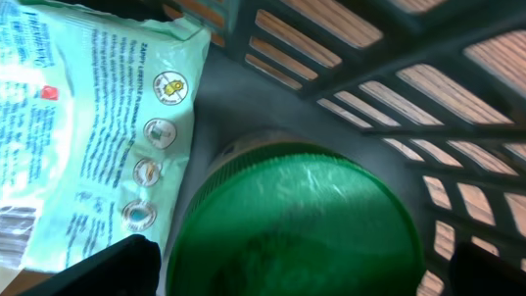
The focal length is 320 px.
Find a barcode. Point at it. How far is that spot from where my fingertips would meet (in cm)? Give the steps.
Where the fingertips would meet: pixel (298, 254), depth ≈ 9.5 cm
Barcode: pixel (12, 219), depth ≈ 12.3 cm
Forward = object depth - fingertip depth = 12.3 - 9.5 = 2.8 cm
Right of the fingertips ≈ -11.3 cm
Down from the fingertips ≈ -0.4 cm
Total distance = √(forward² + right² + down²) = √(2.8² + (-11.3)² + (-0.4)²) = 11.6 cm
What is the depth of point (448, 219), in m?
0.148
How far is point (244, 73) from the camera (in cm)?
14.5
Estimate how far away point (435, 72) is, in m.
0.065
